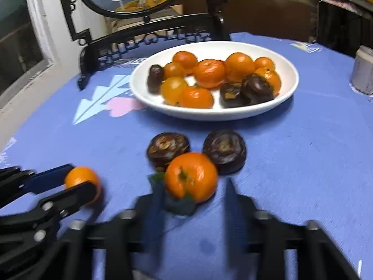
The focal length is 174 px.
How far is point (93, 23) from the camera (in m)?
1.002
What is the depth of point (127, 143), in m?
0.195
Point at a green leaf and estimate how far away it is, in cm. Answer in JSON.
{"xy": [178, 204], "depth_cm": 11.5}
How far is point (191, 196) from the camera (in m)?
0.115
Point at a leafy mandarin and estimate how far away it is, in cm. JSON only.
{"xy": [191, 176], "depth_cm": 11.9}
